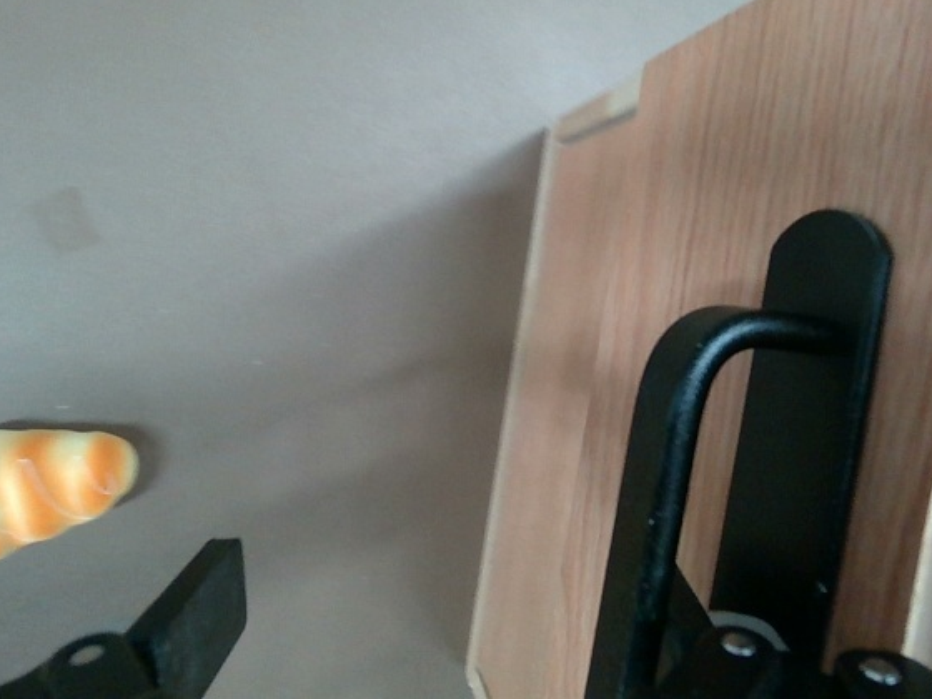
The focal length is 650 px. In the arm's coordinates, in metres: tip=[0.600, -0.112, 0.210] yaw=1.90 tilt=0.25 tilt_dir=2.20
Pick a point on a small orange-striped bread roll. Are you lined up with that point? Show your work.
Small orange-striped bread roll: pixel (15, 486)
Where the gripper would land: (366, 371)
Offset right in the picture ≈ -0.162 m
Offset up in the picture ≈ -0.039 m
Picture right, in the arm's axes = (cos(yaw), sin(yaw)) = (cos(1.90), sin(1.90)) = (-0.323, 0.946)
Picture up, in the arm's axes = (-sin(yaw), cos(yaw)) = (-0.946, -0.323)
Move = offset right × picture right + offset up × picture up = -0.162 × (-0.323, 0.946) + (-0.039) × (-0.946, -0.323) = (0.089, -0.141) m
Target = tip + move = (0.600, -0.112) + (0.089, -0.141) = (0.689, -0.253) m
Length of the move = √(0.089² + (-0.141)²) = 0.167 m
Lined up (within 0.02 m)? 0.167 ≥ 0.02, so no
